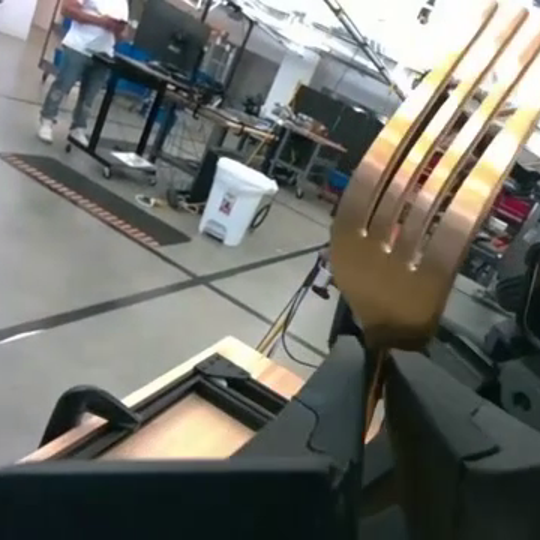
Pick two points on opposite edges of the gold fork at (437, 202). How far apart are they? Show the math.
Physical size ~ 2.9 cm
Edge pixels: (361, 162), (479, 224)
Apparent size = sqrt((479 - 361)**2 + (224 - 162)**2) = 133 px
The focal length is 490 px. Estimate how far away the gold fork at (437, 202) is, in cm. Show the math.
Depth = focal length * physical size / apparent size = 490 * 2.9 / 133 = 10.7 cm
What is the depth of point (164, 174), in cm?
448.2
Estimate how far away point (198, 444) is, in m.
0.540
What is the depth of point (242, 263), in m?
3.711
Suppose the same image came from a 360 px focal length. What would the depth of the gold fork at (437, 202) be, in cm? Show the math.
Depth = focal length * physical size / apparent size = 360 * 2.9 / 133 = 7.8 cm
